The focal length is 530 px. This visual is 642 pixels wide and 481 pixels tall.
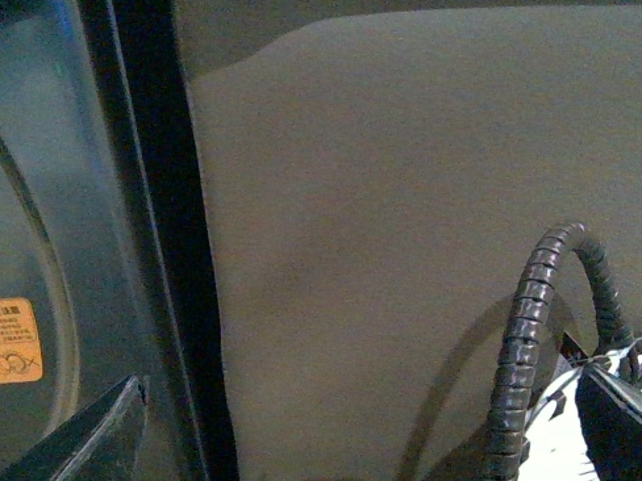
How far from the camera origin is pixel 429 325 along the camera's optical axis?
0.933 feet

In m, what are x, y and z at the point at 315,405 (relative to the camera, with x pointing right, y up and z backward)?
(-0.004, -0.101, -0.315)

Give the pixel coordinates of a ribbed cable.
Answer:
[516, 402]

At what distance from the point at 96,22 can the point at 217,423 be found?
0.249 m

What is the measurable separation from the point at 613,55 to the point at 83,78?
0.727 ft

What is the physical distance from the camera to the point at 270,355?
305 millimetres

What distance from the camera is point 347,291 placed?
280 millimetres

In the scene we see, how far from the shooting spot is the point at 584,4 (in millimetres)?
215

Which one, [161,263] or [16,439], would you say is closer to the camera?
[161,263]

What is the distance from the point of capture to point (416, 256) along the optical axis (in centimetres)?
26.8

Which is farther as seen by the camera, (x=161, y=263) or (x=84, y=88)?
(x=161, y=263)

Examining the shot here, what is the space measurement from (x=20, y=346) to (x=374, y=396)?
0.210 meters

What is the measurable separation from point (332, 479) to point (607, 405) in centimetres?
28.1

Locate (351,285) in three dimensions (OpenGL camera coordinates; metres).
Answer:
(0.016, -0.024, -0.278)

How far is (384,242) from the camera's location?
26.6cm

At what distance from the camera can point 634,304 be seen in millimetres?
270

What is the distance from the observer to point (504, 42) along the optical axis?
0.222 metres

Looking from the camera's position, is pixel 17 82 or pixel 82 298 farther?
pixel 82 298
